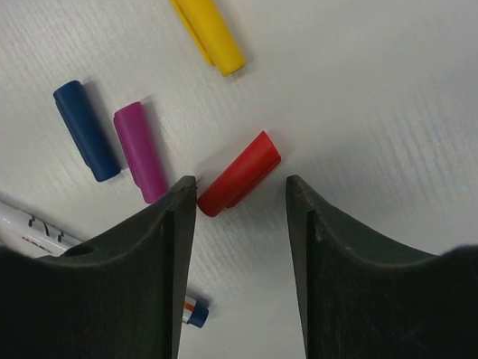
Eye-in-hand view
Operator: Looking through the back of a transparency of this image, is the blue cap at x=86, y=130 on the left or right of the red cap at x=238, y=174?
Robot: right
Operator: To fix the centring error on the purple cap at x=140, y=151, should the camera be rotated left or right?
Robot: left
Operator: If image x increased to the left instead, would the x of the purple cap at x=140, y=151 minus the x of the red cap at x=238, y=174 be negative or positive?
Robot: positive
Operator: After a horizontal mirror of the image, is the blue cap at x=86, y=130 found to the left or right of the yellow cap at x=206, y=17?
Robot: right
